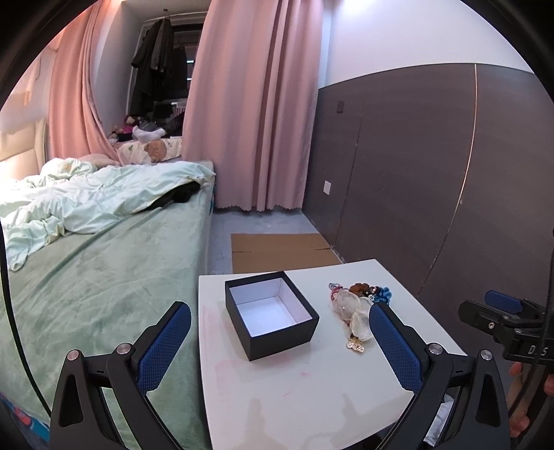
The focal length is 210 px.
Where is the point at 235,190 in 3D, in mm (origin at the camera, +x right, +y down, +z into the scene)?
(-356, -416, 1704)

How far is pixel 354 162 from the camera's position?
1154 millimetres

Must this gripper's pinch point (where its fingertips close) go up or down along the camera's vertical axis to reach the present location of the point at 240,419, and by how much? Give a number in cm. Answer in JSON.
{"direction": "down", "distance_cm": 17.6}

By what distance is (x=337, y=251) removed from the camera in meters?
1.390

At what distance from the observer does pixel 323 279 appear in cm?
44.6

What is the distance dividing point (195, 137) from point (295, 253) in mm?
1170

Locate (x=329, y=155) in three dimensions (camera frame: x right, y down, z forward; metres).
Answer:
(0.372, -0.623, 1.446)

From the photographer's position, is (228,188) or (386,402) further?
(228,188)

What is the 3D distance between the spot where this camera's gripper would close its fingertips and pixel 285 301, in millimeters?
242

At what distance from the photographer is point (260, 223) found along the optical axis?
171.2 centimetres

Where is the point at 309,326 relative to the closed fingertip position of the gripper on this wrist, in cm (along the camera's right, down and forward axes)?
(4.2, 8.3, 14.6)

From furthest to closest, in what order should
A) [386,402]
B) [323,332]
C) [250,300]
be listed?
[250,300] > [323,332] > [386,402]

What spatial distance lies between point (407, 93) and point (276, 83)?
40.25 inches

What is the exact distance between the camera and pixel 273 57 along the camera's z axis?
1.184 metres

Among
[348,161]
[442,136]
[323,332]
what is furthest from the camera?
[348,161]

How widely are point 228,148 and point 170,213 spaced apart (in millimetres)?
1063

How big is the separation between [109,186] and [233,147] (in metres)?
1.008

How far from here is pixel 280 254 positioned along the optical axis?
133.4 centimetres

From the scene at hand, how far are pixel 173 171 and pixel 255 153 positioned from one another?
0.906 metres

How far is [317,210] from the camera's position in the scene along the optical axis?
5.505 ft

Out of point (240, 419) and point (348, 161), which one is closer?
point (240, 419)

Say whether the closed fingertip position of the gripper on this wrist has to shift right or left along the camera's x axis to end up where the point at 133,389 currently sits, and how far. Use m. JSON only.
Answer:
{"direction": "left", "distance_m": 0.044}

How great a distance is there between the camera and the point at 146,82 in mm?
1291

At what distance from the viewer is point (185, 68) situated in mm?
1698

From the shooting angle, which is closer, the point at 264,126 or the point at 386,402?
the point at 386,402

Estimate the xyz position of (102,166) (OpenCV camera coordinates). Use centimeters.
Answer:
(-128.0, -53.9, 108.0)

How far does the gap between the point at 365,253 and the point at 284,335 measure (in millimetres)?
964
